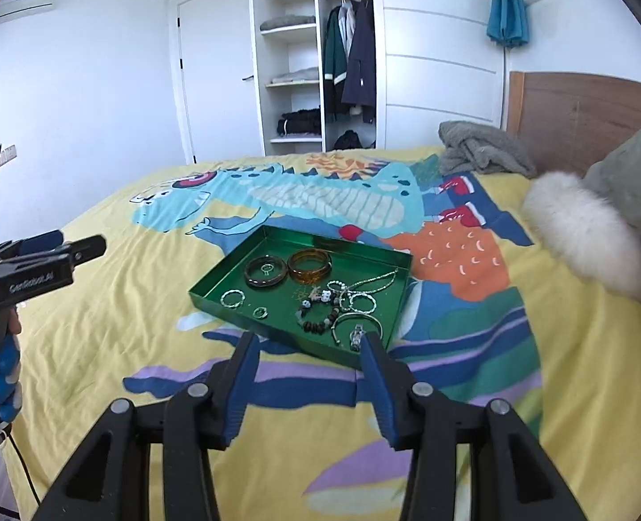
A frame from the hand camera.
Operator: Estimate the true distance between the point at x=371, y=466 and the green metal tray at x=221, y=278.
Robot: About 37cm.
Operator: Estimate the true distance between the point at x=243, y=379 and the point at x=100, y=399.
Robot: About 36cm.
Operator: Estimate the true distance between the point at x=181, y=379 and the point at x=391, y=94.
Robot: About 155cm.
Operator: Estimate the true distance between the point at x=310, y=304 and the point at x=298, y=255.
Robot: About 12cm.
